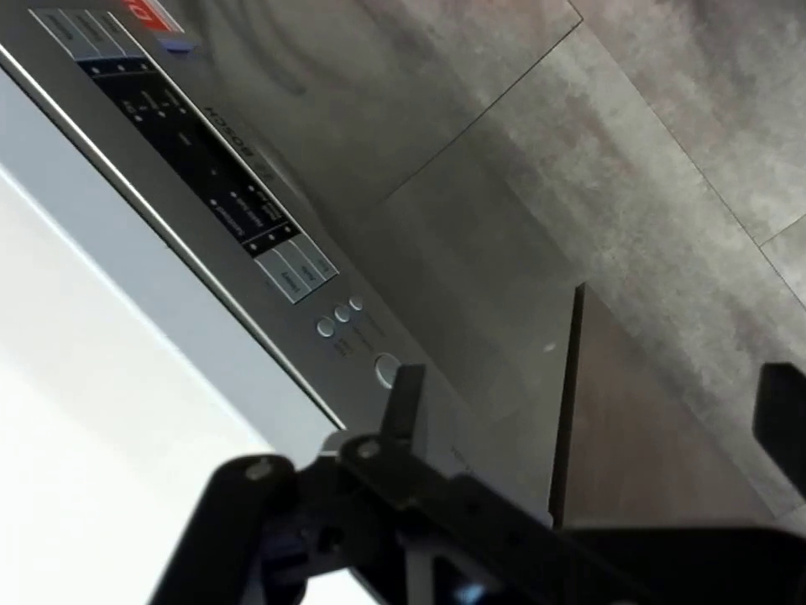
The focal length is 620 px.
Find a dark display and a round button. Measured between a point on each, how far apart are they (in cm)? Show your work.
Dark display: at (127, 78), depth ≈ 30.8 cm
Round button: at (325, 326), depth ≈ 31.6 cm
Difference across the image ≈ 15.7 cm
Depth difference = 31.6 − 30.8 = 0.8 cm
Distance = √(difference across the image² + depth difference²) = √(15.7² + 0.8²) = 15.7 cm
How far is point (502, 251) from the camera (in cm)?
110.9
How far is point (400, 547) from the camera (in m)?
0.100
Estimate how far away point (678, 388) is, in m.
1.114
